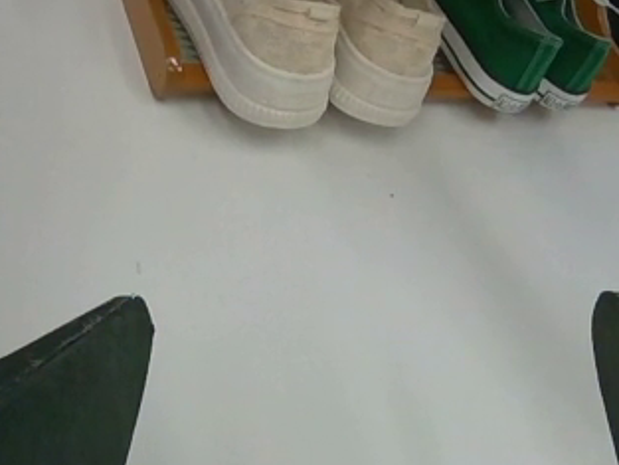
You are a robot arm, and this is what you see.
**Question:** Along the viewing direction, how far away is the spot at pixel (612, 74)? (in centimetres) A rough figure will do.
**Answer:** 76 centimetres

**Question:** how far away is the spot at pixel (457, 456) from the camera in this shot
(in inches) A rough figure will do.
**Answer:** 18 inches

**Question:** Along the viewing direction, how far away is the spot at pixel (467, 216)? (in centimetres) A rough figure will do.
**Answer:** 59 centimetres

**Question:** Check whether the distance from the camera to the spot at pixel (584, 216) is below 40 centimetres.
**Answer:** nope

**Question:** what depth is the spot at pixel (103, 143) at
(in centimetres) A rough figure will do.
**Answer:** 50 centimetres

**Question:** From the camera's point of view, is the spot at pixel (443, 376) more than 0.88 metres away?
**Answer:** nope

